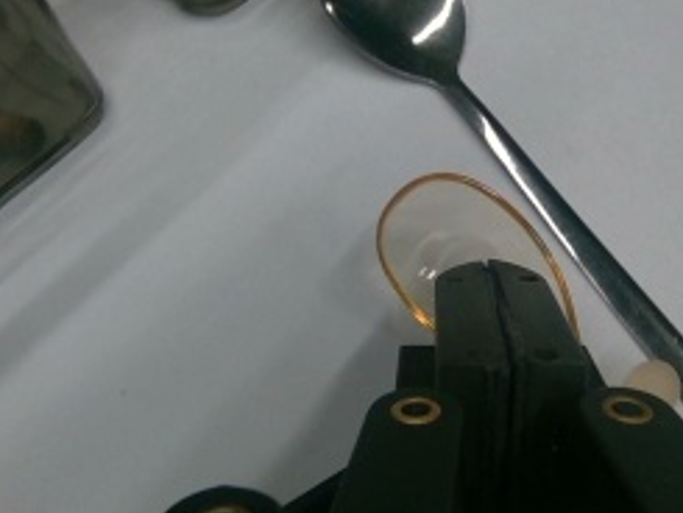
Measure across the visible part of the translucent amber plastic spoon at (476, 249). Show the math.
True size ≈ 3.5 cm
Endpoints: (377, 254), (547, 247)
Size in the image = √((547 − 377)² + (254 − 247)²) = 170 px
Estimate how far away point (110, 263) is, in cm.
12.2
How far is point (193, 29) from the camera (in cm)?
15.1
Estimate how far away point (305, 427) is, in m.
0.108
